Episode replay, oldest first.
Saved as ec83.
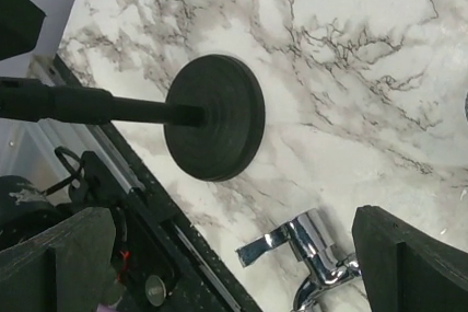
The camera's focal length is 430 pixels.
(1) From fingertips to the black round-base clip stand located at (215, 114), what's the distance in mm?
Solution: roughly 216mm
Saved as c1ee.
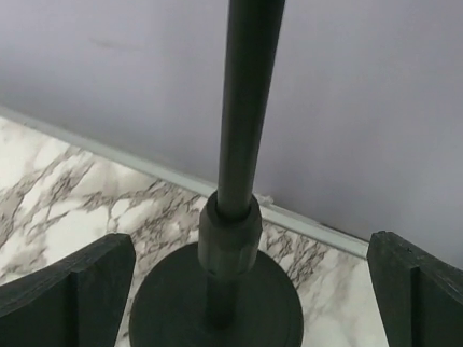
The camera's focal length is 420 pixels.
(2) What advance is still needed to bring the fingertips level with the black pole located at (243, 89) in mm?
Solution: roughly 5mm
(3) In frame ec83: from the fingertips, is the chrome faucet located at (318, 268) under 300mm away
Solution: yes
